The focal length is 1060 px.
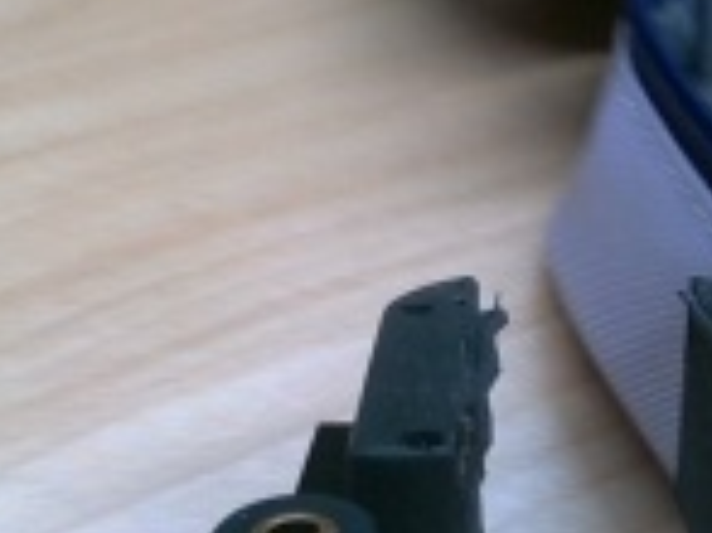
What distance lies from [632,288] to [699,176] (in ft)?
0.06

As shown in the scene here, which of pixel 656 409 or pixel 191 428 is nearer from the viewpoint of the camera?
pixel 656 409

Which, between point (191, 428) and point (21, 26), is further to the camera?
point (21, 26)

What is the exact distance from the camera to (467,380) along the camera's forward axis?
86 mm

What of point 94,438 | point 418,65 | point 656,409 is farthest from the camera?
point 418,65

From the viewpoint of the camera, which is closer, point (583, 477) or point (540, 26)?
point (583, 477)

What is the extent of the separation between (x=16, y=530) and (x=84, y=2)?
0.338 ft

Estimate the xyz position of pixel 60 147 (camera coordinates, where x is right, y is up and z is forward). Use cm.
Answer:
(-4.6, 1.8, 17.2)

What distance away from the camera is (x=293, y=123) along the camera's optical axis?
176 millimetres

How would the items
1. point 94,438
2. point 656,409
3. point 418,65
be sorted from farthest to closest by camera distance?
point 418,65
point 94,438
point 656,409

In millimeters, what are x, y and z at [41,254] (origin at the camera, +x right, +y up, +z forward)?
(-45, 2, 158)

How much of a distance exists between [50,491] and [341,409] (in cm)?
3.7

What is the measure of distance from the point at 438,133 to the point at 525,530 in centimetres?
7.2

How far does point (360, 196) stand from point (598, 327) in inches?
1.92

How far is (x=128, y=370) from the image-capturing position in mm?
145

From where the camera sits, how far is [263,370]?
0.475 feet

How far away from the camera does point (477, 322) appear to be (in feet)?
0.32

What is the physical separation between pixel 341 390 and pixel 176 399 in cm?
2.2

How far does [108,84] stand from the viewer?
182mm

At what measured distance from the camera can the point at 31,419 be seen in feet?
0.46

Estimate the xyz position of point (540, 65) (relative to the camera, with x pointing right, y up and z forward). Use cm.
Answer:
(3.3, 3.6, 18.7)

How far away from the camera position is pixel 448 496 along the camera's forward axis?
75mm

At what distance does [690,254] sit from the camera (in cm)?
10.3
